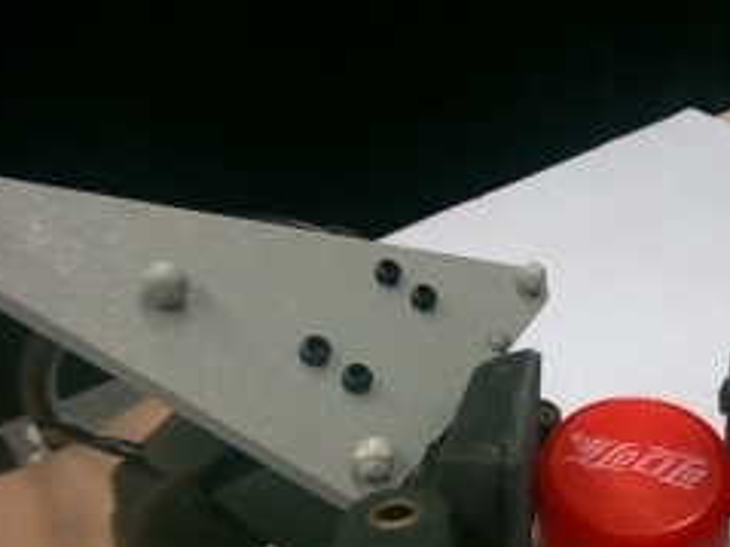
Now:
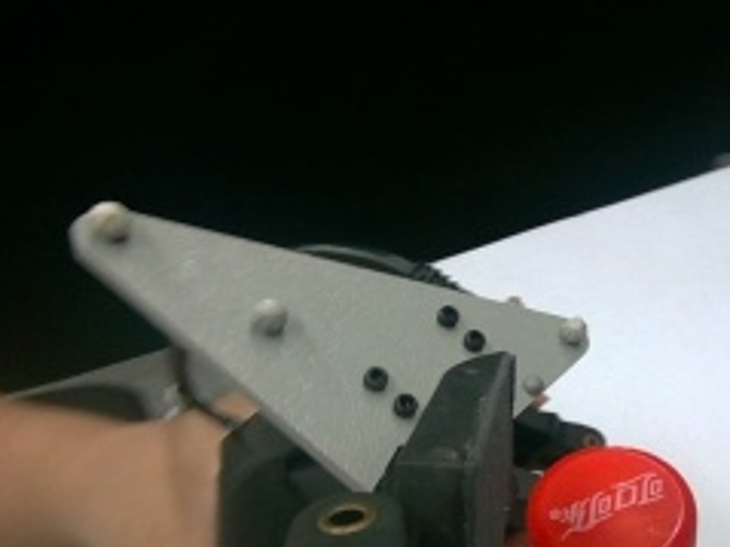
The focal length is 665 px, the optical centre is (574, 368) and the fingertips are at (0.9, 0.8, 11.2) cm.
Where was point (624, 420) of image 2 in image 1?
[561, 393]
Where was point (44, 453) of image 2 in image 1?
out of view
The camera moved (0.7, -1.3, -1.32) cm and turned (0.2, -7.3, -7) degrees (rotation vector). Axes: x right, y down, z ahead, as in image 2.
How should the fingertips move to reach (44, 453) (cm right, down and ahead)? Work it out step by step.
In image 1: out of view, so can't triangulate
Depth by eye ≈ 20.5 cm
Right of the camera ≈ -16.5 cm
Down from the camera ≈ 2.7 cm
Offset = (right, down, depth) − fingertips = (-16.5, 2.7, 20.5) − (0.9, 0.8, 11.2) = (-17.4, 1.9, 9.3) cm
Between the fingers? no
